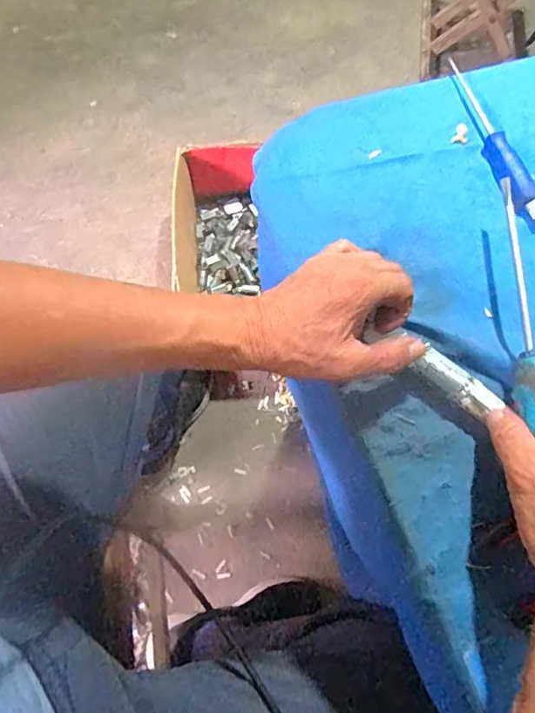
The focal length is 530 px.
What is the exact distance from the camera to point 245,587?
0.928 metres

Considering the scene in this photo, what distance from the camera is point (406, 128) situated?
1.513ft

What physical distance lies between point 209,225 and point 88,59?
0.611 metres

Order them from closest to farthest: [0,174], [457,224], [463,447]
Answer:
[463,447]
[457,224]
[0,174]

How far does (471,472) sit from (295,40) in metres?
1.313

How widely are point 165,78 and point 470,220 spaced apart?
3.705 feet

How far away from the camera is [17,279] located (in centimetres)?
31.7

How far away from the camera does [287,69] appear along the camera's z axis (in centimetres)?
129.3

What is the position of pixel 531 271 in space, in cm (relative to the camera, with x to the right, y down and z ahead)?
(21.7, -6.9, 41.7)

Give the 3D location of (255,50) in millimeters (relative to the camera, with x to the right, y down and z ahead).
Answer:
(-31, -792, 1307)

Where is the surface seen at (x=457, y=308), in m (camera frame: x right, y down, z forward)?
(0.148, -0.038, 0.404)

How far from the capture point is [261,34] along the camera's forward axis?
132.4cm

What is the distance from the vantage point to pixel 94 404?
488mm

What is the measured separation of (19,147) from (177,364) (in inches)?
43.43

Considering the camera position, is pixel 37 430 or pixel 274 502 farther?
pixel 274 502

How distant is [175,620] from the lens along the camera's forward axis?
859 mm

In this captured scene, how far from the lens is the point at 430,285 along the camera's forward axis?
41.0 cm

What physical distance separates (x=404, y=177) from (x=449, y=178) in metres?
0.041

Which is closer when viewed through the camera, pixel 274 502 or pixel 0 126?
pixel 274 502

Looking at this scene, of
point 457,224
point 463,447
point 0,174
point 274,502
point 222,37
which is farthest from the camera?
point 222,37

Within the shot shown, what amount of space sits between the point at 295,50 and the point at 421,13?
0.398 m

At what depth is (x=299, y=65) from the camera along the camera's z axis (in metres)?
1.296

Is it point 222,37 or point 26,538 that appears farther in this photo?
point 222,37
